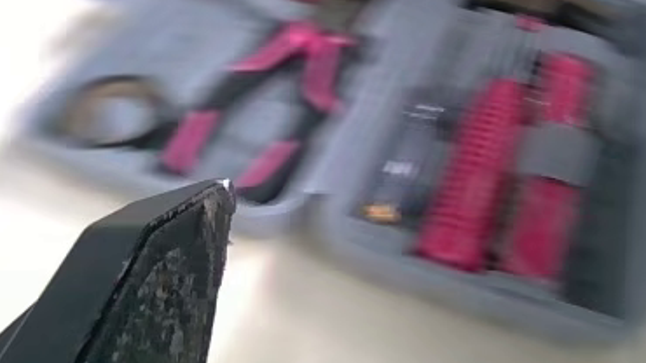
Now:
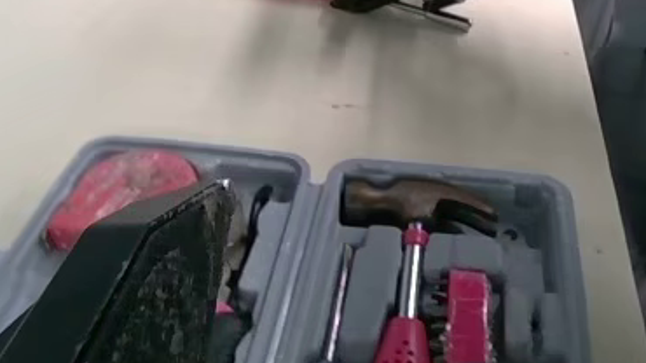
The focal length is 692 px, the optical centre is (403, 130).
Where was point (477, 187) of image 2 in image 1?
out of view
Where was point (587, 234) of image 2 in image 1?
out of view
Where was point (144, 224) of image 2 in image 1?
on the gripper
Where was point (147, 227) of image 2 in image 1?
on the gripper
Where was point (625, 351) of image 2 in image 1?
out of view
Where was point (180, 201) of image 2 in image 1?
on the gripper
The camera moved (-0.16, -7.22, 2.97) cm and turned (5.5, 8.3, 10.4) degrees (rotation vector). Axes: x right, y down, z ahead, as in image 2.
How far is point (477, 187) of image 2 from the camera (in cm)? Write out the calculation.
In image 1: out of view, so can't triangulate
Depth ~ 33.4 cm
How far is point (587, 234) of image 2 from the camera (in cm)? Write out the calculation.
In image 1: out of view, so can't triangulate
Depth ~ 33.1 cm
